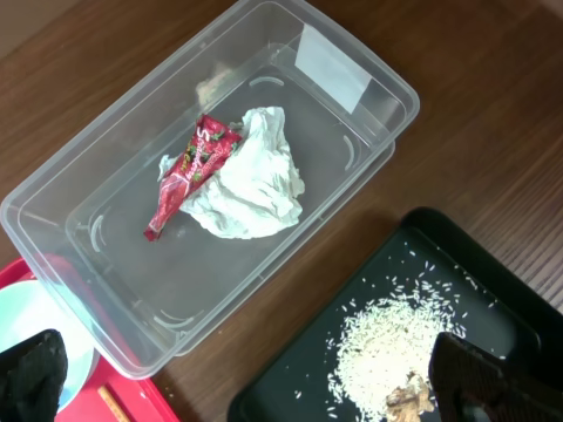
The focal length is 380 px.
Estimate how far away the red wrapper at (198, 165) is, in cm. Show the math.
Real span ~ 13.7 cm
Endpoints: (152, 241), (223, 124)
Span in the image = sqrt((223 - 152)**2 + (241 - 124)**2) = 137 px
Depth = focal length * real span / span in the image = 380 * 13.7 / 137 = 38.0 cm
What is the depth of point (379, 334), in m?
0.362
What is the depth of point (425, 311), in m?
0.366
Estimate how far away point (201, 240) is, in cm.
39.3
